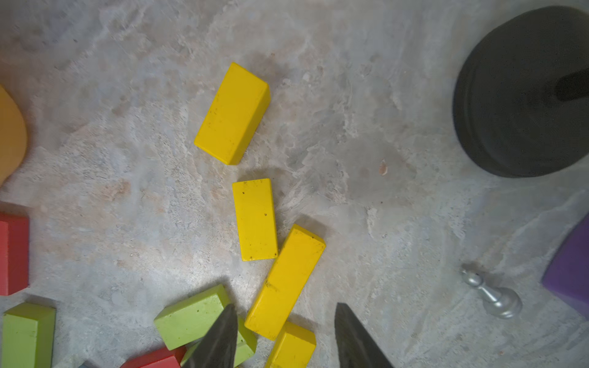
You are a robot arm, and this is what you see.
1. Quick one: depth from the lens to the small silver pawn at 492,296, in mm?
approximately 173 millimeters
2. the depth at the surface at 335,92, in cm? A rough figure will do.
approximately 17 centimeters
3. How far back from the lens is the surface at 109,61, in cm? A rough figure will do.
approximately 16 centimeters
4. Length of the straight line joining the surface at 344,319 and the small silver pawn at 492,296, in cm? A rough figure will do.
approximately 18 centimeters
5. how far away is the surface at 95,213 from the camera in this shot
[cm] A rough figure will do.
approximately 18 centimeters
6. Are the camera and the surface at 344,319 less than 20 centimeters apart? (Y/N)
Y
